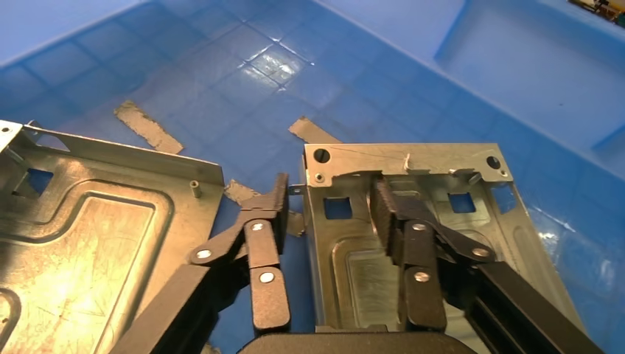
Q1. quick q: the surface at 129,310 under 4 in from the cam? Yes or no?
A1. No.

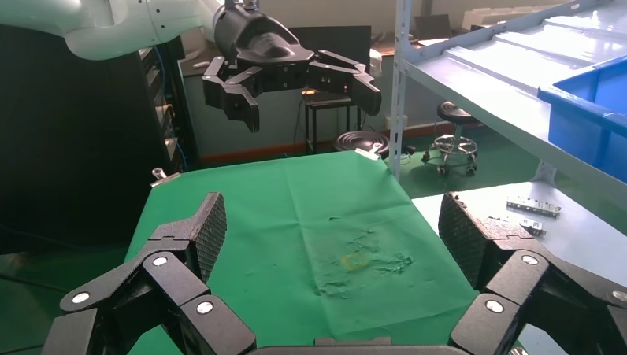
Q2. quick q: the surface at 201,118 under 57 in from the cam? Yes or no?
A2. No.

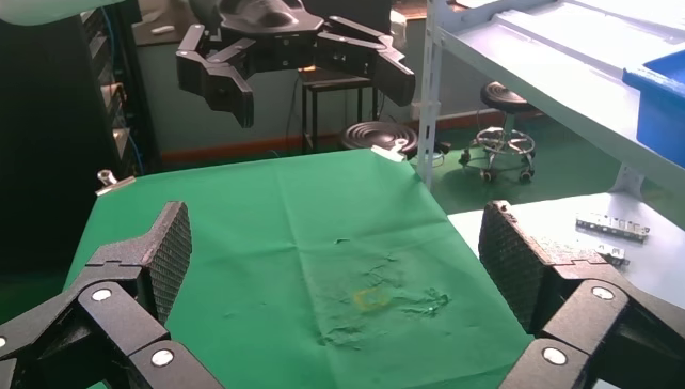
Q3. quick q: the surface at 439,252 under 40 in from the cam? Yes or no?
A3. Yes.

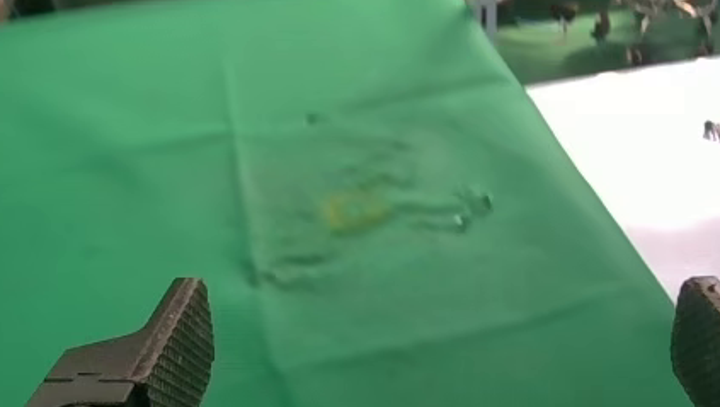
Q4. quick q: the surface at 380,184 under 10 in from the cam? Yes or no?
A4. No.

